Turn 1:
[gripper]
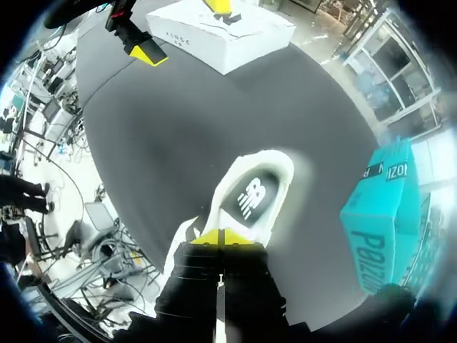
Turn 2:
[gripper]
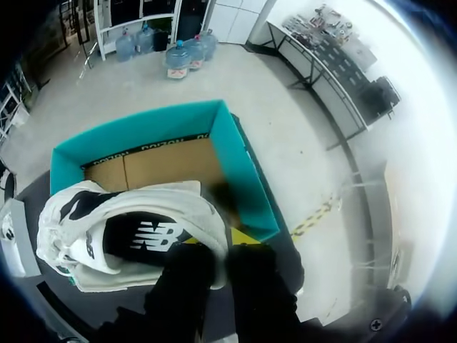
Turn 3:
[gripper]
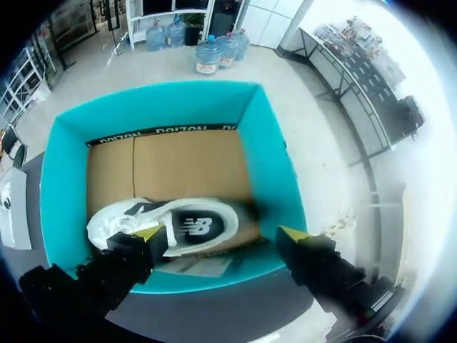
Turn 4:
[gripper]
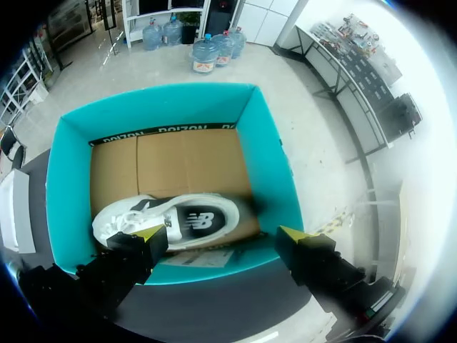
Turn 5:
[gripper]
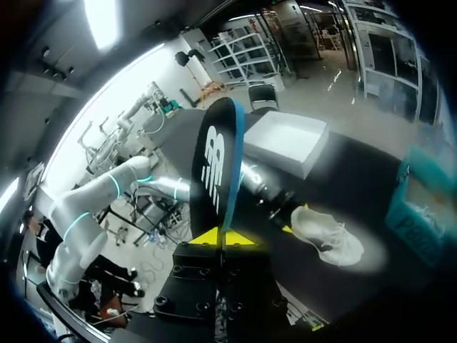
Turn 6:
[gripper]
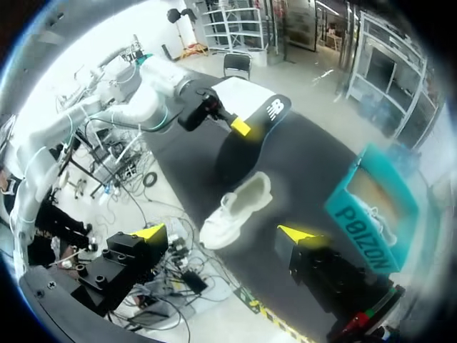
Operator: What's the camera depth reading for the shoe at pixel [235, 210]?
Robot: 0.393 m
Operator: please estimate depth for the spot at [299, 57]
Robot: 2.803 m
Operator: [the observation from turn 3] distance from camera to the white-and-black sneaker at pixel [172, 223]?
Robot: 0.198 m
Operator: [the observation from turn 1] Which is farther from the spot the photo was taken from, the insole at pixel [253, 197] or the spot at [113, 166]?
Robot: The spot at [113, 166]
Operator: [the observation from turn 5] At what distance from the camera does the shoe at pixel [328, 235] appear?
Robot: 0.322 m
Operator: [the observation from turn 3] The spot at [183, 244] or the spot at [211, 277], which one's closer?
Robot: The spot at [211, 277]
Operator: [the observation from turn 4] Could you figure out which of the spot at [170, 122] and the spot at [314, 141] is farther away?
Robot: The spot at [314, 141]
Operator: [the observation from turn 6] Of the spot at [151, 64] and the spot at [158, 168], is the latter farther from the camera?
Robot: Yes
